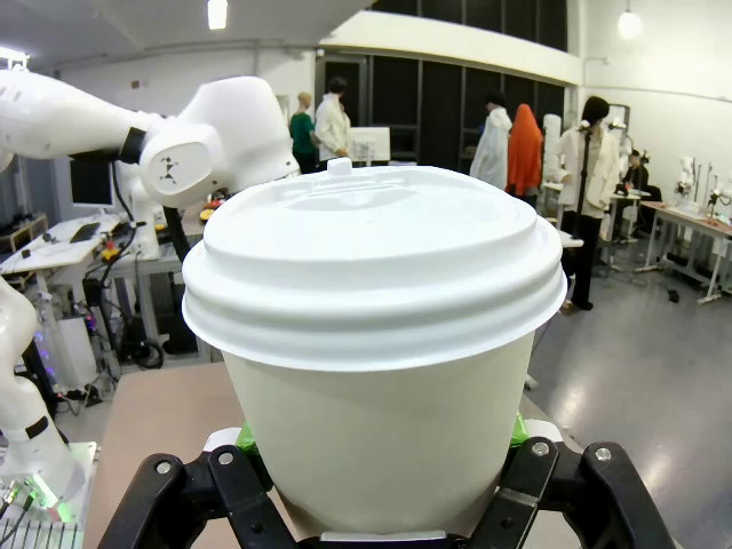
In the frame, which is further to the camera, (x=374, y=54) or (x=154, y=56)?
(x=374, y=54)

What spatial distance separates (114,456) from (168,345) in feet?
5.17

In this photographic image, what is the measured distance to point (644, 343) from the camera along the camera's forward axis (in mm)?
2650

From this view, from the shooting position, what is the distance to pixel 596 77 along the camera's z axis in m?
6.35

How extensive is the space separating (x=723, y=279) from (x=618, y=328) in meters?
2.14

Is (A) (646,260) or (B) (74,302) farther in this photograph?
(A) (646,260)

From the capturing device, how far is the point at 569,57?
259.18 inches

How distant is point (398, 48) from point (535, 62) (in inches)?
106.61

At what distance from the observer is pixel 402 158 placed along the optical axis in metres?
6.67

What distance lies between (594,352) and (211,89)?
2.87 metres

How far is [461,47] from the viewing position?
6.04m

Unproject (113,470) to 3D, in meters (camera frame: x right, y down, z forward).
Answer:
(-0.414, 0.309, 0.551)

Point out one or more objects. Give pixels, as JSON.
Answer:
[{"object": "cup", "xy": [373, 287]}]

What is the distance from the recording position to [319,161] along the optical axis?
4.34 metres

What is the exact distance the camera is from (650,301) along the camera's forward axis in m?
3.36

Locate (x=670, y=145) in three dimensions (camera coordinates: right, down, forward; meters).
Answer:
(4.770, -2.141, 5.042)

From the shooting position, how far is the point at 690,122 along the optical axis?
4.60 metres

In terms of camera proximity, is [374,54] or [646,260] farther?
[374,54]
